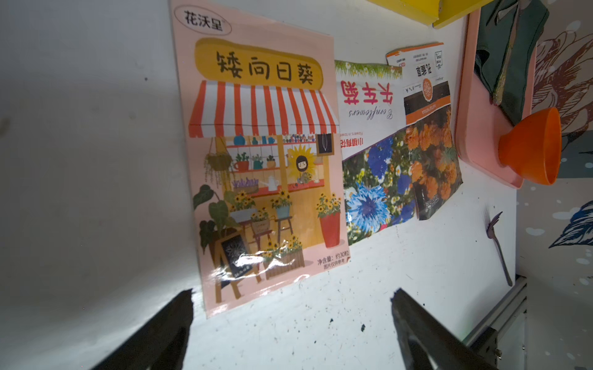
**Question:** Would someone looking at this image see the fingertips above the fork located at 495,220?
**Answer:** No.

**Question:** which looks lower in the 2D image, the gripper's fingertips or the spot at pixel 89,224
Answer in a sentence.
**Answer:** In the 2D image, the gripper's fingertips appear lower than the spot at pixel 89,224.

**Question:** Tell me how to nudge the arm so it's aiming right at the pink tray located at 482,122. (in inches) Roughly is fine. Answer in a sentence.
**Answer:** The offset is 12 in to the right and 1 in up.

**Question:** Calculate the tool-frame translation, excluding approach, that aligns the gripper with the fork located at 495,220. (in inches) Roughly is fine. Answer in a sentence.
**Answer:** Aligning the claw with the fork located at 495,220 in the gripper's frame takes 13 in to the right and 5 in down.

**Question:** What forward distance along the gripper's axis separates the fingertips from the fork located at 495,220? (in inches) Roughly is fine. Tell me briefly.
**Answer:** Something like 8 in.

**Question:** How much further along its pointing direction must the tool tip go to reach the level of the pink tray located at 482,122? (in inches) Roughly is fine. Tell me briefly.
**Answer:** 10 in ahead.

